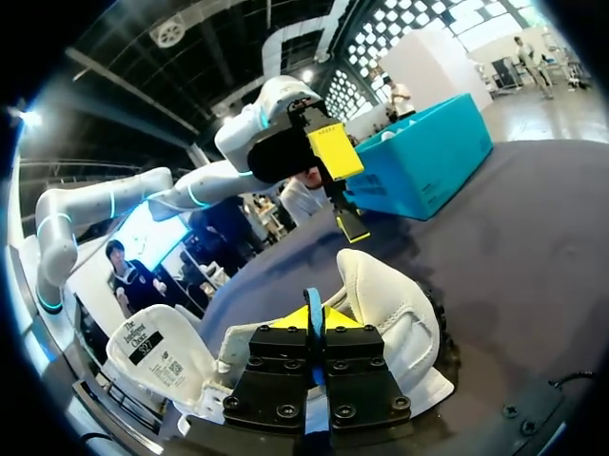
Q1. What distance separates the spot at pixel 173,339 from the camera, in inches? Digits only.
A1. 4.2

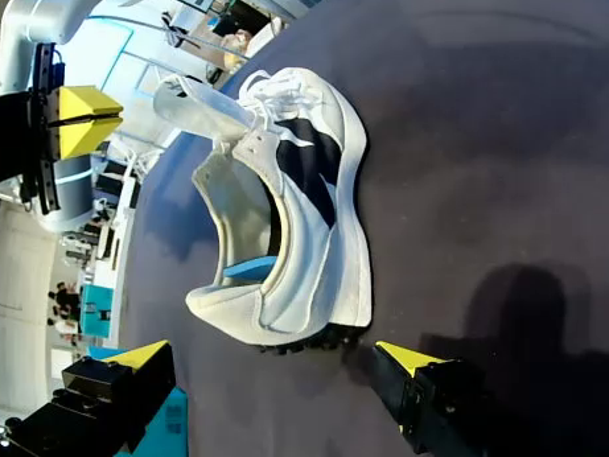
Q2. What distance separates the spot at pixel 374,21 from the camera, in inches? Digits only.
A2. 10.7

